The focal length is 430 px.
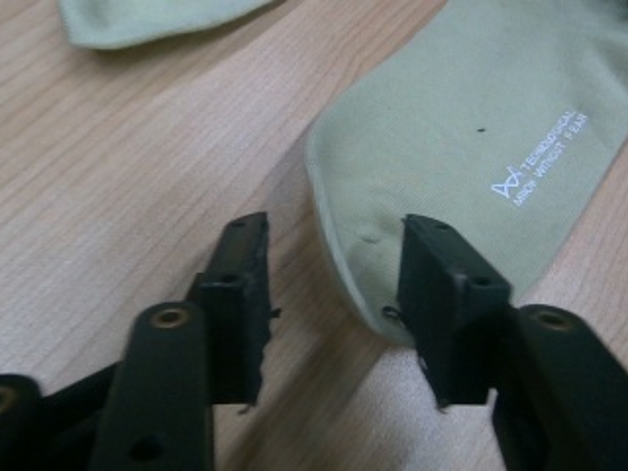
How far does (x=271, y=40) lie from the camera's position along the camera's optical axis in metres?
0.14

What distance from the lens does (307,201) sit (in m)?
0.12

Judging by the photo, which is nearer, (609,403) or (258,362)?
(609,403)

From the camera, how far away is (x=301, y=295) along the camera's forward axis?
0.11 metres

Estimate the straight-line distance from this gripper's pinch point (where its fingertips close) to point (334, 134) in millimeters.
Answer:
41

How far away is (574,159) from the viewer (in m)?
0.14

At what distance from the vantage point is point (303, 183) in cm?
12.6

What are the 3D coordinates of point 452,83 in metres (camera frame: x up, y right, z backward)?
(0.051, 0.046, -0.144)

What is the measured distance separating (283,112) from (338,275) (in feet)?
0.19

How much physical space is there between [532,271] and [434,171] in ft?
0.13

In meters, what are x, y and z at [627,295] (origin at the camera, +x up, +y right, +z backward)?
(-0.018, 0.091, -0.127)

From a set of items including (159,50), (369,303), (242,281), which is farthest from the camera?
(159,50)

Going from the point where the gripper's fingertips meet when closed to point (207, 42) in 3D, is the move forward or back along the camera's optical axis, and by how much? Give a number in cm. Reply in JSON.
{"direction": "forward", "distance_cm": 2.7}

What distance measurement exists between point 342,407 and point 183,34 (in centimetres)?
12.6

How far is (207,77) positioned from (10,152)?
61 millimetres

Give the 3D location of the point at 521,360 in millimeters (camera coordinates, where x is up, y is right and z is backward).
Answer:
(-19, 31, -65)

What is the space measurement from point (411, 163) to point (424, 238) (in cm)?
4.9

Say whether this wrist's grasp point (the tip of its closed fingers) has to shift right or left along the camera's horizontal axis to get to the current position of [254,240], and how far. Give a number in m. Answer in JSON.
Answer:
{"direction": "left", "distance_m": 0.017}

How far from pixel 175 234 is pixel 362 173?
0.06 m

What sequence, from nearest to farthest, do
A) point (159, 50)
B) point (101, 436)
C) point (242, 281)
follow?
point (101, 436) → point (242, 281) → point (159, 50)

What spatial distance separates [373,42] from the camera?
0.492ft

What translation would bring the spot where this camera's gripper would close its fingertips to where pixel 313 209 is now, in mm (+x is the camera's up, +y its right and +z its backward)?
(15, -5, -10)

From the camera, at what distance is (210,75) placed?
0.445ft

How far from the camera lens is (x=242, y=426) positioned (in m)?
0.10

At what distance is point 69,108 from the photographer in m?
0.12

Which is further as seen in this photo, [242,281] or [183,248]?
[183,248]
